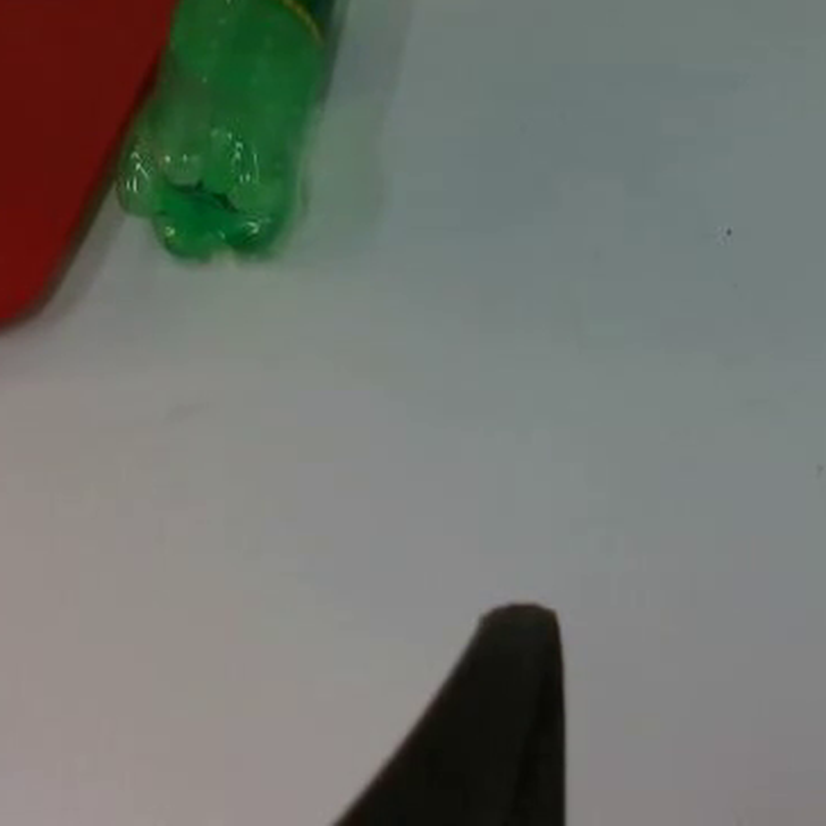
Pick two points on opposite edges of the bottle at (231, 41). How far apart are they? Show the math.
True size: about 6.2 cm
Edges: (171, 29), (326, 62)
Apparent size = sqrt((326 - 171)^2 + (62 - 29)^2) = 158 px
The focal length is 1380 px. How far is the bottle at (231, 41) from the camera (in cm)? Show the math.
Depth = focal length * true size / apparent size = 1380 * 6.2 / 158 = 54.2 cm
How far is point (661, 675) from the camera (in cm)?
41.7
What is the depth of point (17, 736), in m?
0.413
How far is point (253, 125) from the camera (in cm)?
51.9
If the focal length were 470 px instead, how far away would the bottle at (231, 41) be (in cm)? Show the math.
Depth = focal length * true size / apparent size = 470 * 6.2 / 158 = 18.4 cm
